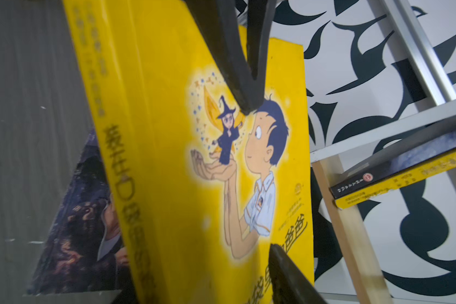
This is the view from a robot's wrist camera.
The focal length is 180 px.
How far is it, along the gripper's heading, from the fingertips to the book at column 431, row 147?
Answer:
9.1 centimeters.
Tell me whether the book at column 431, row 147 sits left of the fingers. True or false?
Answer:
False.
